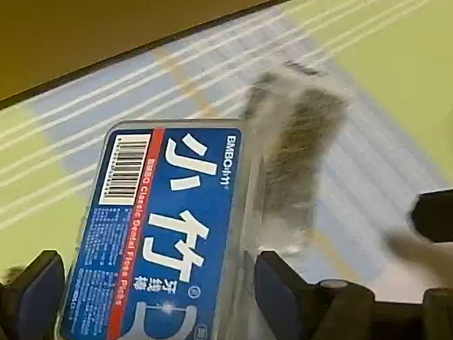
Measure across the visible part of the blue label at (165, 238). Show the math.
Real size ≈ 4.0 cm
Endpoints: (85, 227), (224, 247)
Apparent size = sqrt((224 - 85)^2 + (247 - 227)^2) = 140 px
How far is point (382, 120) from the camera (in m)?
0.223
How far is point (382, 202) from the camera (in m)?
0.200
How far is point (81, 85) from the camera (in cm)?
22.9
